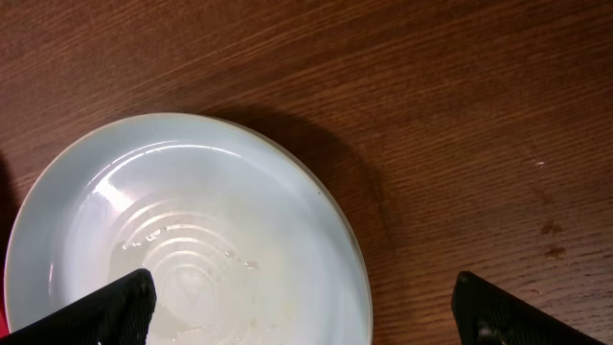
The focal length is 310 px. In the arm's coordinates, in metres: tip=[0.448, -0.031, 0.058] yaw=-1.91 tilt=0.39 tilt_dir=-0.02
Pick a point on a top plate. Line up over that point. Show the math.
Top plate: pixel (175, 195)
Where the gripper would land: (319, 237)
Offset right in the image ~ -0.077 m
Offset up in the image ~ 0.019 m
Image right, in the arm's axes = (cos(yaw), sin(yaw)) = (cos(-1.91), sin(-1.91)) = (-0.333, -0.943)
Image up, in the arm's axes = (-sin(yaw), cos(yaw)) = (0.943, -0.333)
Move = offset right * image right + offset up * image up = -0.077 * (-0.333, -0.943) + 0.019 * (0.943, -0.333) = (0.044, 0.066) m
New position = tip + move = (0.448, -0.031) + (0.044, 0.066) = (0.492, 0.035) m
Length of the move = sqrt(0.044**2 + 0.066**2) = 0.079 m
Lined up before moving (within 0.02 m)? 0.079 >= 0.02, so no
